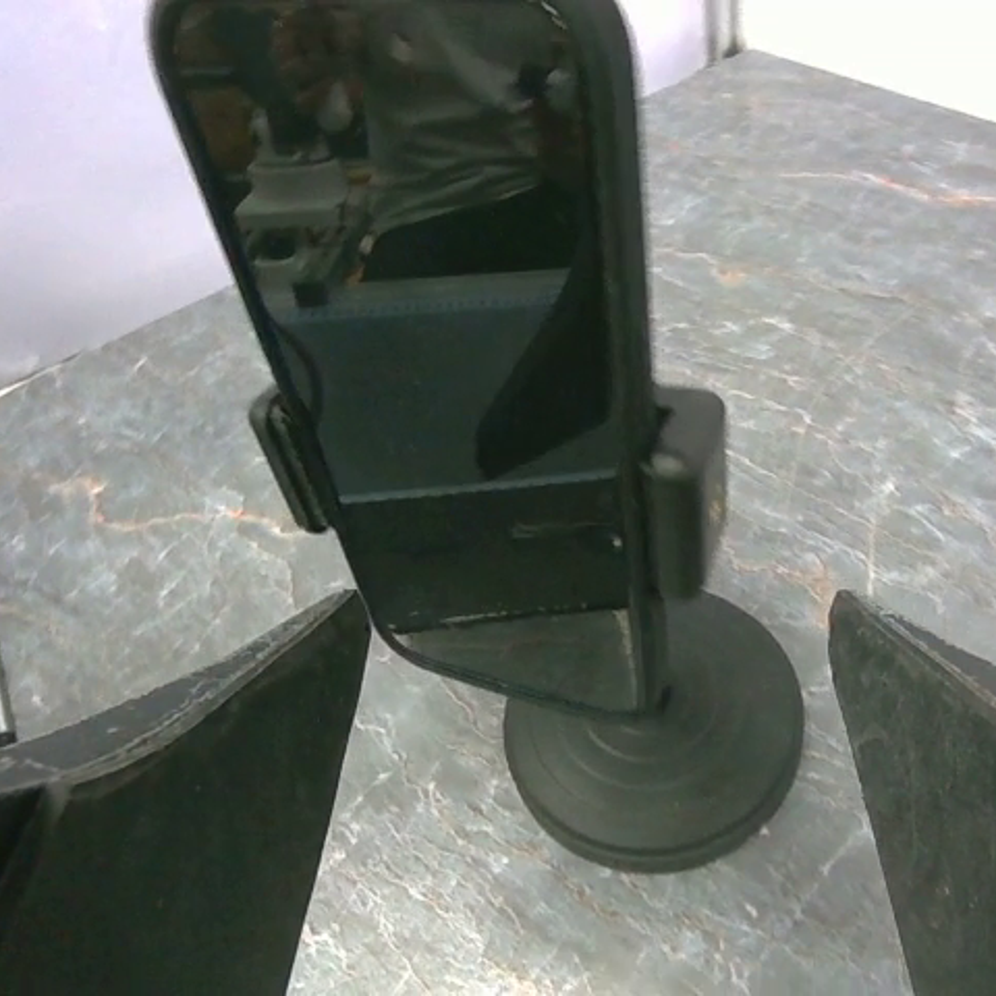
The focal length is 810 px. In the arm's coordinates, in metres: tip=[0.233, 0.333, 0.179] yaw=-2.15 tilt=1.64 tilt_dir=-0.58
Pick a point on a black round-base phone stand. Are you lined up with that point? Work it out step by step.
Black round-base phone stand: at (665, 789)
Going straight down, the gripper lands at: (663, 910)
Offset right in the picture ≈ 0.004 m
Offset up in the picture ≈ 0.034 m
Picture right, in the arm's axes = (cos(yaw), sin(yaw)) = (cos(-2.15), sin(-2.15)) = (-0.547, -0.837)
Picture up, in the arm's axes = (-sin(yaw), cos(yaw)) = (0.837, -0.547)
Move = offset right * picture right + offset up * picture up = 0.004 * (-0.547, -0.837) + 0.034 * (0.837, -0.547) = (0.026, -0.022) m
Goal = tip + move = (0.233, 0.333) + (0.026, -0.022) = (0.259, 0.311) m
Distance to move = sqrt(0.026^2 + (-0.022)^2) = 0.034 m
Lined up (within 0.02 m)? 0.034 >= 0.02, so no
